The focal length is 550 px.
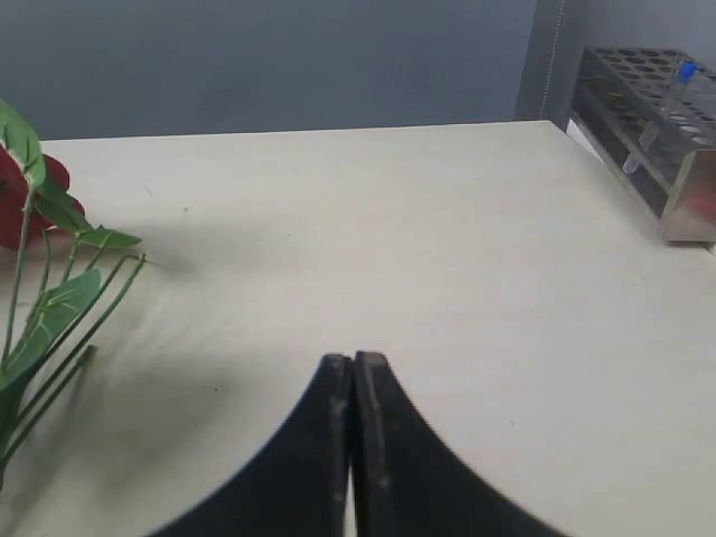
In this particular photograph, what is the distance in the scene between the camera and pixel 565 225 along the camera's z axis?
498mm

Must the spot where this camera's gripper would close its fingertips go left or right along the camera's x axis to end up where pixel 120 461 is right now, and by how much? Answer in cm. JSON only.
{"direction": "left", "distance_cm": 12.8}

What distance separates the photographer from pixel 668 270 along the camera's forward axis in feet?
1.449

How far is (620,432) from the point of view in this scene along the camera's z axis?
315 mm

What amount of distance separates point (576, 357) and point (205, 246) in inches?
11.91

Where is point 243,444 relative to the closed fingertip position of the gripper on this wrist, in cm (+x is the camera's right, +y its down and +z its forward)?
(-6.3, 8.0, 19.0)

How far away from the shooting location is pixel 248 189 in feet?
1.821

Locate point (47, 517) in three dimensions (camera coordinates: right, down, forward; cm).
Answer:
(-15.3, 13.5, 27.5)

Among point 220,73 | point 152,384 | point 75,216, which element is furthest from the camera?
point 220,73

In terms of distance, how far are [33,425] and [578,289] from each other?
1.231 ft

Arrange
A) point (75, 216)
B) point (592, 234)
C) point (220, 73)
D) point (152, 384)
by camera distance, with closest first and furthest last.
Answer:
1. point (152, 384)
2. point (75, 216)
3. point (592, 234)
4. point (220, 73)

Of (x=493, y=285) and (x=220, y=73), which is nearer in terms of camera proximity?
(x=493, y=285)

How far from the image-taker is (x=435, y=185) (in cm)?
56.3

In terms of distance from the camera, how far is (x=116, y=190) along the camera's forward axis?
552 mm

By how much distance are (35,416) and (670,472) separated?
353 millimetres

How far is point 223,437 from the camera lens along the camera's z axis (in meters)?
0.314

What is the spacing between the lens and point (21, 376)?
11.21 inches

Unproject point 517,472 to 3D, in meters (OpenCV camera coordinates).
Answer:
(0.085, 0.121, 0.295)

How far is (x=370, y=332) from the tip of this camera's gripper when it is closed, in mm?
264

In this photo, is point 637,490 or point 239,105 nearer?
point 637,490

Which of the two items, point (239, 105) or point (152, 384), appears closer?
point (152, 384)

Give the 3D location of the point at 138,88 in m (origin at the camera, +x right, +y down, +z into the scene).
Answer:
(-0.332, -0.238, 0.846)

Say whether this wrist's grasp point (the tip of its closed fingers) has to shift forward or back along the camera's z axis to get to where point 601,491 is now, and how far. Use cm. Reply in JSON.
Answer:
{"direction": "forward", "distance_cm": 16.6}

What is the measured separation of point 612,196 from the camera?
1.782 feet

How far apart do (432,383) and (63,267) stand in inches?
12.14

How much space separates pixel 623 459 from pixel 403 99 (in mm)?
734

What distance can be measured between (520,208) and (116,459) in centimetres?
39.1
